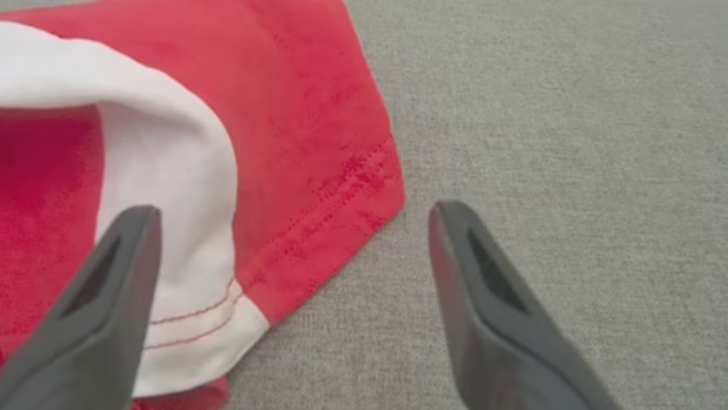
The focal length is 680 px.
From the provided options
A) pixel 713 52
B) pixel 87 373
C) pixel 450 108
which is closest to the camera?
pixel 87 373

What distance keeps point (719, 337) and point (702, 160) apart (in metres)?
0.09

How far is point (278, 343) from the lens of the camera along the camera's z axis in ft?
0.57

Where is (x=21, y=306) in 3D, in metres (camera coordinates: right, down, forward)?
(-0.079, 0.023, 0.150)

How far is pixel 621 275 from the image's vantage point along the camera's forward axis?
0.20m

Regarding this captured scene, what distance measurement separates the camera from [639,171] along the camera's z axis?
0.24m

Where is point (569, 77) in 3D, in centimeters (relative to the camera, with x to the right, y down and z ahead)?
(8.7, -5.4, 29.0)

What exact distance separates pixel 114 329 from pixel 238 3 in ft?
0.49

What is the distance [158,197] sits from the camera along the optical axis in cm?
15.5

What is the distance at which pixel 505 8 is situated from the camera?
34.5cm

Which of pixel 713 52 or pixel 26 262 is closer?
pixel 26 262

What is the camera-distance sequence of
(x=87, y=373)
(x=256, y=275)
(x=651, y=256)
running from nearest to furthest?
(x=87, y=373) < (x=256, y=275) < (x=651, y=256)

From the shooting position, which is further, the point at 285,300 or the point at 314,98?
the point at 314,98

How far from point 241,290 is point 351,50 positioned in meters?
0.10

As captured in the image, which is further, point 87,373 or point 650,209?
point 650,209

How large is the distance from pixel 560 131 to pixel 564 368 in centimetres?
19.0

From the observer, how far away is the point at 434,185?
22.4 cm

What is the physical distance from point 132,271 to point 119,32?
0.12 metres

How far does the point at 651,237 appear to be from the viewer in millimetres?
217

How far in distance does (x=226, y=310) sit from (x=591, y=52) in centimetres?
22.6

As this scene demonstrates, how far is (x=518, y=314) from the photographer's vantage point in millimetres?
88

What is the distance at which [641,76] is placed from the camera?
301 mm

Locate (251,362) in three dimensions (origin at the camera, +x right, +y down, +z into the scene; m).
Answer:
(-0.028, 0.040, 0.168)
